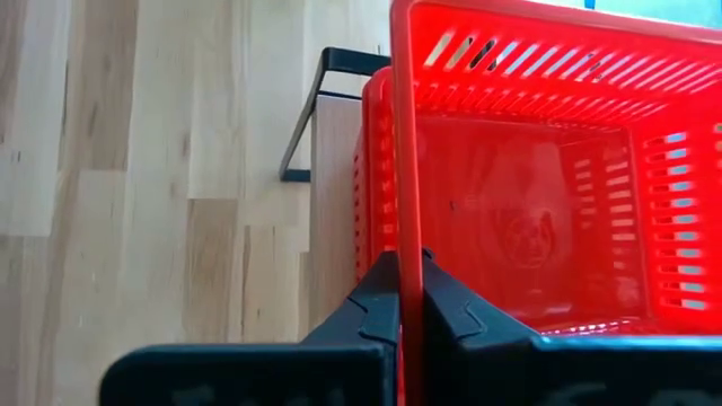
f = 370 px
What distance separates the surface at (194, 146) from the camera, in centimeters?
30.3 cm
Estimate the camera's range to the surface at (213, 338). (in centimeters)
29.4 cm
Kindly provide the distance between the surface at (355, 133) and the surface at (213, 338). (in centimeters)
21.4 cm
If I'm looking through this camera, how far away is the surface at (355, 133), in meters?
0.193 m
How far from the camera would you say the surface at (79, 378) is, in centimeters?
26.0 cm
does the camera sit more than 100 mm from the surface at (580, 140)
yep
